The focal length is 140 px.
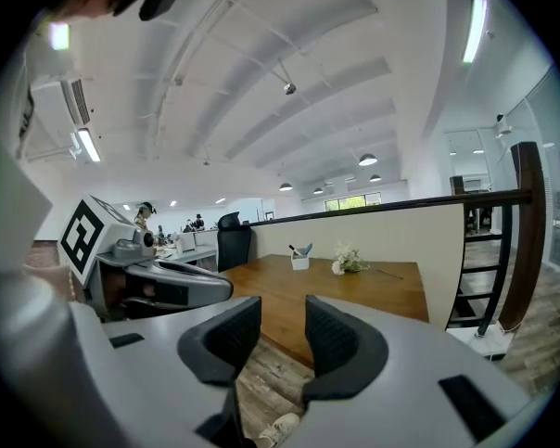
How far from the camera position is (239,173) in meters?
5.337

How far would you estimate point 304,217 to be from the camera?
0.948 metres

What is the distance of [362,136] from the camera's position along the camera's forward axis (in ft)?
12.600

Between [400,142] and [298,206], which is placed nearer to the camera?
[400,142]

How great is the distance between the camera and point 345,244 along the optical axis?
75.5 centimetres

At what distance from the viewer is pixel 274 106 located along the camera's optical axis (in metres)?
2.781

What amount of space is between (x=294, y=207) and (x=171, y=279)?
594.5cm

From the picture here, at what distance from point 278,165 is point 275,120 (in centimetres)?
235.6

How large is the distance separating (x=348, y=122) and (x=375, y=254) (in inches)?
171.01

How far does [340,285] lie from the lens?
1.602 ft

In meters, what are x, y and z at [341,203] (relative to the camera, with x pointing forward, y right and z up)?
(5.748, 2.675, 0.896)

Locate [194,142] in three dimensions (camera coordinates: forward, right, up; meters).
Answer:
(3.319, -2.438, 2.313)

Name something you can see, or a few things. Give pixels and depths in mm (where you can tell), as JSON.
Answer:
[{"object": "table", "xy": [360, 288], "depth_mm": 434}, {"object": "dark stair railing", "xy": [527, 233]}]

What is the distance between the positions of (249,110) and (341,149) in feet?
11.613

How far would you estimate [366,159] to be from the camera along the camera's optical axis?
10.640 feet

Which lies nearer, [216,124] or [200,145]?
[216,124]

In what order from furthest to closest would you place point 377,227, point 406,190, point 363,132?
1. point 406,190
2. point 363,132
3. point 377,227

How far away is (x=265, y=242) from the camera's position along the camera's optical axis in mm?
1212
